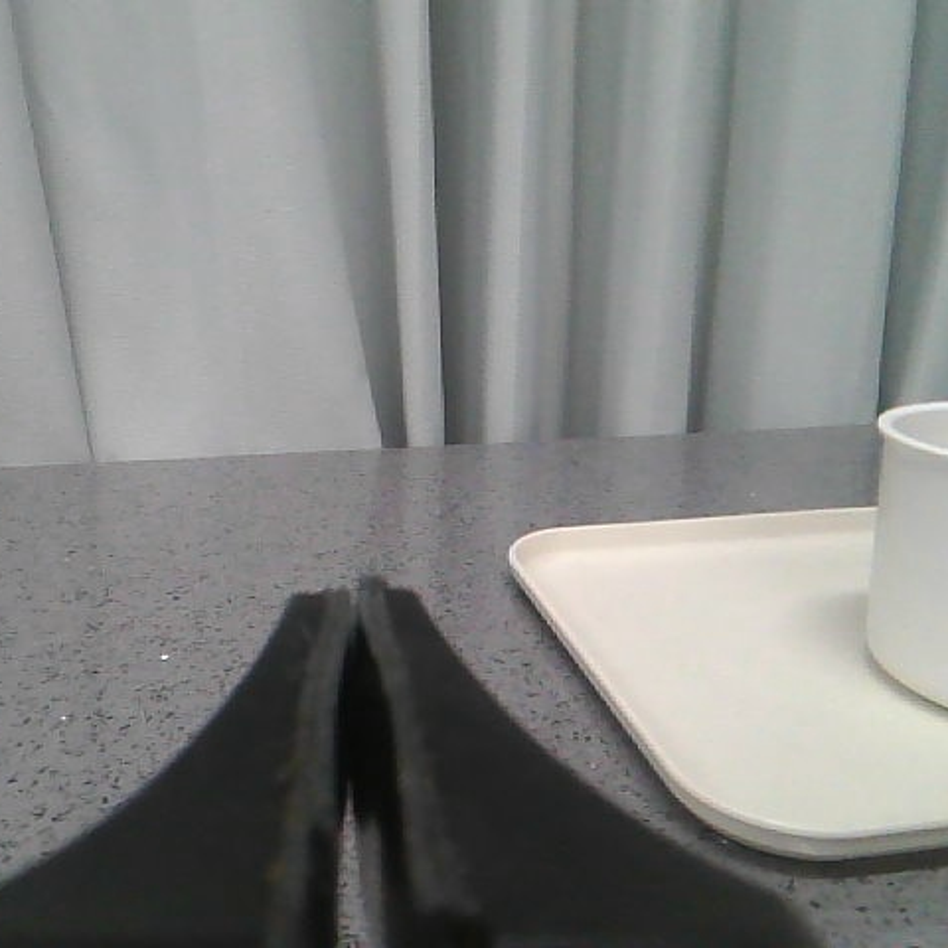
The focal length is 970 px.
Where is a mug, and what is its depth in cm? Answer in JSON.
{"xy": [935, 552], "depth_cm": 30.4}
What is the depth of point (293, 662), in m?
0.098
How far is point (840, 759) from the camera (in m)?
0.294
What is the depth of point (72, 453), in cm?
62.7
